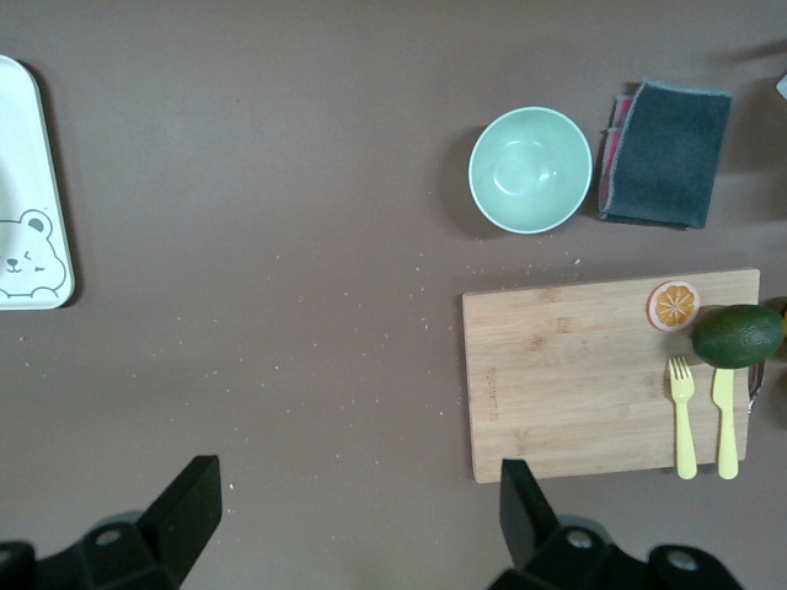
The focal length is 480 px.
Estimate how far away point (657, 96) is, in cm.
48.2
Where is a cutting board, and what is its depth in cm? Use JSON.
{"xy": [569, 380], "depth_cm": 54.9}
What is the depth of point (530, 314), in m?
0.532
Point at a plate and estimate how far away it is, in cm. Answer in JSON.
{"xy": [37, 271], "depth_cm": 53.8}
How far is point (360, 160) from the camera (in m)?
0.512
